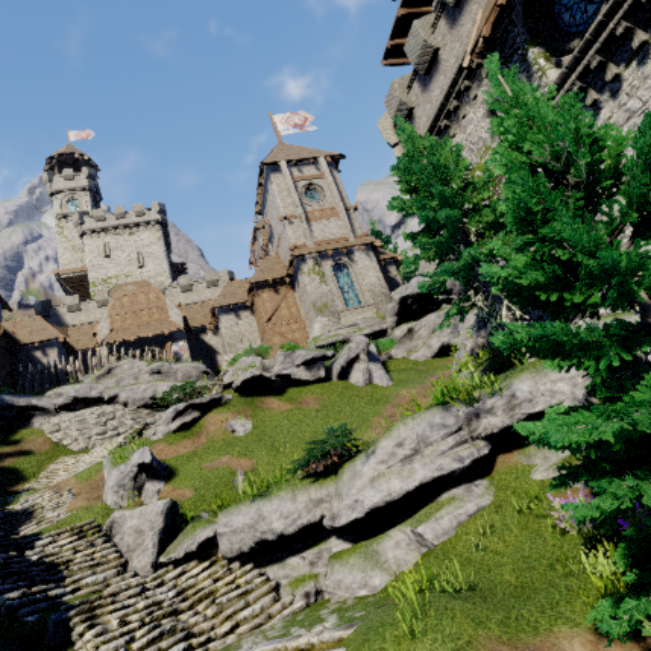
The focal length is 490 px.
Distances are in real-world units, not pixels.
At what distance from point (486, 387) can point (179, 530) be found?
9.43m

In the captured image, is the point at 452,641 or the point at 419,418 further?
the point at 419,418

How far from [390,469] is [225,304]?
30.3m

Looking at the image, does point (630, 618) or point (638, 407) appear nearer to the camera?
point (638, 407)

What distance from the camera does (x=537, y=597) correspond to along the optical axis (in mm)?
6837

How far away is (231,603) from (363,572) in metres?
3.29

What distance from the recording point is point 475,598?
7.07 metres

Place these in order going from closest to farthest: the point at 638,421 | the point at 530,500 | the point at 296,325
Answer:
the point at 638,421 → the point at 530,500 → the point at 296,325

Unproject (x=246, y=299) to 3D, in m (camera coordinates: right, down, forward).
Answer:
(-6.56, -2.23, 39.78)

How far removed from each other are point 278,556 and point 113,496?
687 cm

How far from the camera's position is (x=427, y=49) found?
65.0 feet

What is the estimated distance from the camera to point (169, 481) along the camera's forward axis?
17.3m

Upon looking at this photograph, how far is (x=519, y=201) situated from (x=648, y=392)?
2.56 meters

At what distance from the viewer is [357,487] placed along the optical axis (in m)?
11.0

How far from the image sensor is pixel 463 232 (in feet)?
52.3

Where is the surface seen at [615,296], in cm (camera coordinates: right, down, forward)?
(313, -33, 537)

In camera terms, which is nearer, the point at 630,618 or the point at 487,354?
the point at 630,618

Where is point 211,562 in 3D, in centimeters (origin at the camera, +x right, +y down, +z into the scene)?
(-296, 607, 1284)

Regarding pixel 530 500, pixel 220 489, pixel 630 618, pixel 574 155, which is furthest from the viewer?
pixel 220 489

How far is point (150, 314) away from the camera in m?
38.1

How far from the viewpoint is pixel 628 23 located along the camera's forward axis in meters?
12.5

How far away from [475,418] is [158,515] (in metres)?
8.86

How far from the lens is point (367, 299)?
1396 inches
